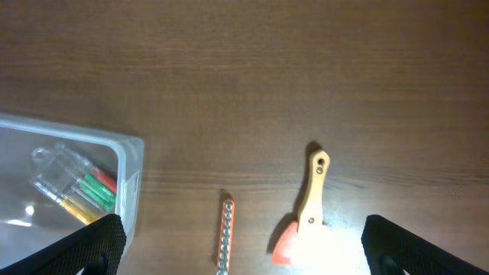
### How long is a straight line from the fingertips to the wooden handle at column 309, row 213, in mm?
Roughly 295 millimeters

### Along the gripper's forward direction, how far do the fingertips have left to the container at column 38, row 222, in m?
Roughly 0.202 meters

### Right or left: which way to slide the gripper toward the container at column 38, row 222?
Left

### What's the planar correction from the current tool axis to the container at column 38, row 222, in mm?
Left by 302 millimeters, down by 195 millimeters

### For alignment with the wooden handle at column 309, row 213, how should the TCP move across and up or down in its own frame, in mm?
Right by 97 millimeters, down by 181 millimeters

